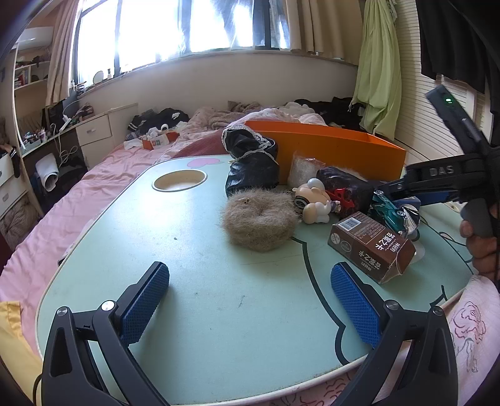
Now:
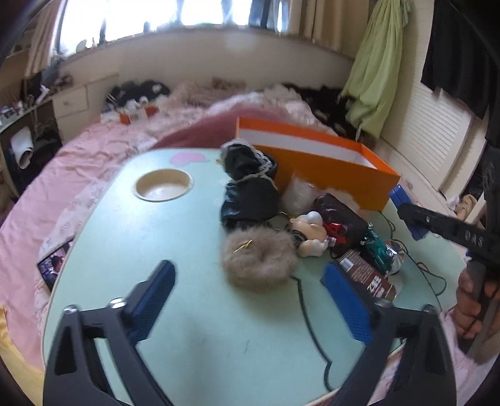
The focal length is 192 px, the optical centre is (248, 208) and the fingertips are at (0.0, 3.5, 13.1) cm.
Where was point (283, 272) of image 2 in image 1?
[280, 222]
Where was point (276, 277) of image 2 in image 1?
[272, 225]
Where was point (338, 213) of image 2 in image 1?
[342, 179]
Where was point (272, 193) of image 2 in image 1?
[271, 165]
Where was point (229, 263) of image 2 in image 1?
[227, 218]
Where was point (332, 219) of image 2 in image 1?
[336, 186]
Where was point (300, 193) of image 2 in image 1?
[303, 169]
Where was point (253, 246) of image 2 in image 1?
[251, 203]
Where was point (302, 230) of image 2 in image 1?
[304, 194]
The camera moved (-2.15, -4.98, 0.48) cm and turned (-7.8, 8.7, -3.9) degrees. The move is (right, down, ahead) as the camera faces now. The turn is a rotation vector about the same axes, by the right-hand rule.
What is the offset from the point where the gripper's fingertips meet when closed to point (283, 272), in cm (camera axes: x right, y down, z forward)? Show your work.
Match in image 1: (280, 222)
Lens distortion: small
Without the rotation = (280, 222) rotated by (7.8, -8.7, 3.9) degrees = (250, 197)
Shift in y = 197 - 272 = -75 px
Pixels from centre = 197 - 208 = -11 px
Depth = (focal length × move down - pixels from centre × move ahead) / shift = (192 × (-4.98) - (-11) × 0.48) / (-75) = (-956.16 - (-5.28)) / (-75) = -950.88 / (-75) = 12.7 cm
Right of the camera ≈ 2.5 cm
Down from the camera ≈ 4.5 cm
Offset = (right, down, depth) - fingertips = (2.5, 4.5, 12.7) - (0.0, 3.5, 13.1) = (2.5, 1.0, -0.4) cm
Would closing now pinch that exact spot? maybe
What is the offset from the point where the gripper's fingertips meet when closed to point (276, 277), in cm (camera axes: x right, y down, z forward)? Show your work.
Match in image 1: (272, 225)
Lens distortion: small
Without the rotation = (272, 225) rotated by (7.8, -8.7, 3.9) degrees = (242, 199)
Shift in y = 199 - 277 = -78 px
Pixels from centre = 199 - 208 = -9 px
Depth = (focal length × move down - pixels from centre × move ahead) / shift = (192 × (-4.98) - (-9) × 0.48) / (-78) = (-956.16 - (-4.32)) / (-78) = -951.84 / (-78) = 12.2 cm
Right of the camera ≈ 1.9 cm
Down from the camera ≈ 4.6 cm
Offset = (right, down, depth) - fingertips = (1.9, 4.6, 12.2) - (0.0, 3.5, 13.1) = (1.9, 1.1, -0.9) cm
Would closing now pinch that exact spot? yes
